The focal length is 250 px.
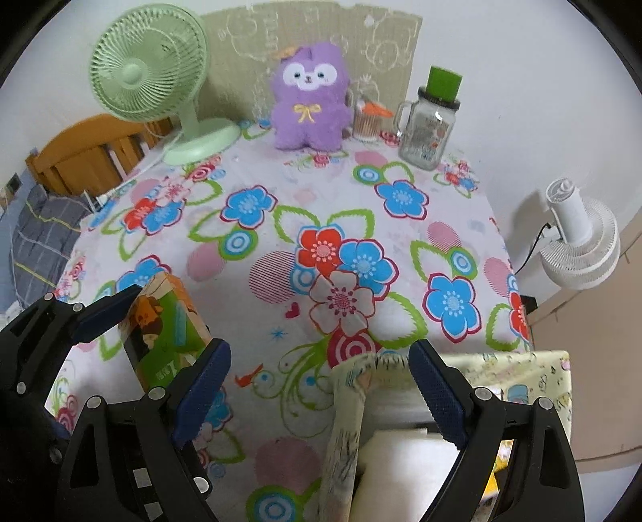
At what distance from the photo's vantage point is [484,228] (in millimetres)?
320

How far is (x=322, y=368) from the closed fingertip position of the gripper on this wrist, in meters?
0.099

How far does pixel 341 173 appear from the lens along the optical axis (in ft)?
1.185

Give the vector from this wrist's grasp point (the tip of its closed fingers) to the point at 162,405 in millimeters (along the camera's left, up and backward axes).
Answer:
(54, -7, 67)

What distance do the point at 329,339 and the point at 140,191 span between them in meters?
0.404

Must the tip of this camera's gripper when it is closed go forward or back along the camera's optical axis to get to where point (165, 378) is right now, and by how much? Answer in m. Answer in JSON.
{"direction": "back", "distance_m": 0.019}

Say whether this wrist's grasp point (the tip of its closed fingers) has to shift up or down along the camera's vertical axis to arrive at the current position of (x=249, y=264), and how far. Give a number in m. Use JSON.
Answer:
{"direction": "up", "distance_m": 0.049}

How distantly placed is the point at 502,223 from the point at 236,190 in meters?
0.763

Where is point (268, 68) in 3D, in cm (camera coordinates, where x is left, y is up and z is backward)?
(10.3, 42.1, -36.6)

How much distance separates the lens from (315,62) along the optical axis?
1.015ft

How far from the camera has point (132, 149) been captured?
488 mm

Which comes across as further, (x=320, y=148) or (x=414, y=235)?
(x=320, y=148)

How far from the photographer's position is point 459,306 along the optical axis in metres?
0.250

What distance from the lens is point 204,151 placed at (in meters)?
0.380

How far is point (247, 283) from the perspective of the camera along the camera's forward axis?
25.7cm

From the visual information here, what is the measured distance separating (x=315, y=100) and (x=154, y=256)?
33.7 centimetres

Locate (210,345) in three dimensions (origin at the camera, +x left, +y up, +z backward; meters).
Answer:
(0.050, -0.032, -0.102)

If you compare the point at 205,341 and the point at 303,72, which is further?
the point at 303,72

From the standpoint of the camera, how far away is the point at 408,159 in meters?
0.383

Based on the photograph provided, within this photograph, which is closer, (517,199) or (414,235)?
(414,235)

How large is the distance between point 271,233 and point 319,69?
0.304 meters

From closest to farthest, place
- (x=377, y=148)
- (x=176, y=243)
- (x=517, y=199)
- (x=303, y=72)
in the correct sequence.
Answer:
1. (x=176, y=243)
2. (x=303, y=72)
3. (x=377, y=148)
4. (x=517, y=199)

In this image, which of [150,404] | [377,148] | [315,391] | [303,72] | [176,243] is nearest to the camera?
[150,404]

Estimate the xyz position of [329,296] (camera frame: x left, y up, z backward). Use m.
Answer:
(-0.011, -0.022, -0.251)

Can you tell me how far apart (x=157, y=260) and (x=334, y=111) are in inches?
13.88

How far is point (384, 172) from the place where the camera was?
370 millimetres

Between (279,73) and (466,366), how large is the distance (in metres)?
0.484
